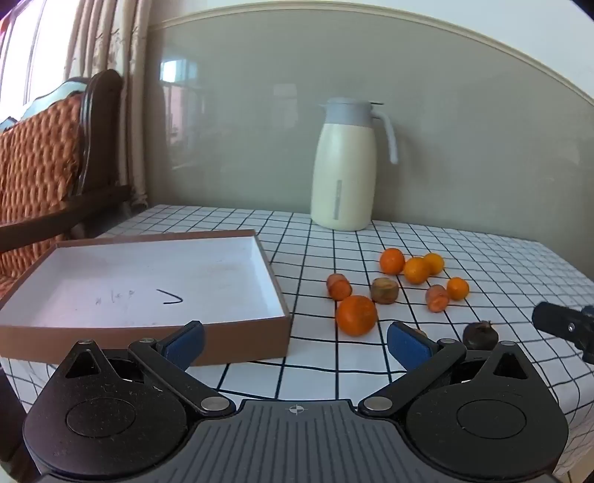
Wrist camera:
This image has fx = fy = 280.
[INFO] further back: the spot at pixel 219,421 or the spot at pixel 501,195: spot at pixel 501,195
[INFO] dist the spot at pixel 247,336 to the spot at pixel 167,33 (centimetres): 84
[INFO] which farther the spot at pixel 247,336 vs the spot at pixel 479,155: spot at pixel 479,155
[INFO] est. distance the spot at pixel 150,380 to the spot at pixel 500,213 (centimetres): 86
